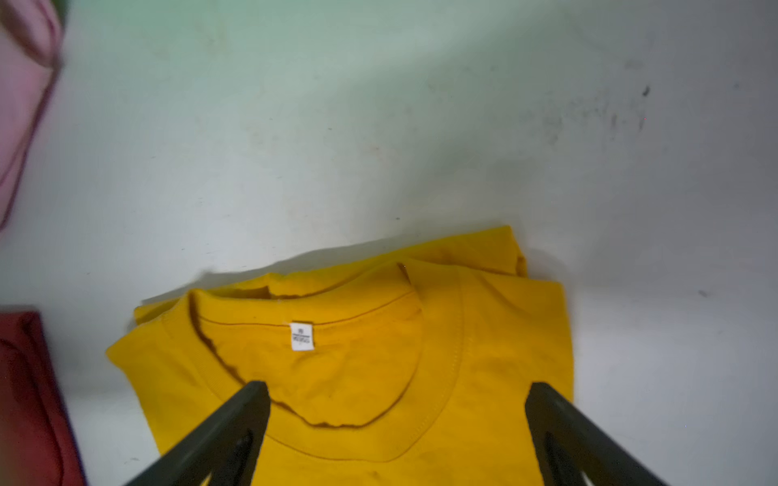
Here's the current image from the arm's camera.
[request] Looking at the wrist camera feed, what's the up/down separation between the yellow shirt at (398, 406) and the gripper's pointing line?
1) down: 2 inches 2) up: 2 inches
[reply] 1
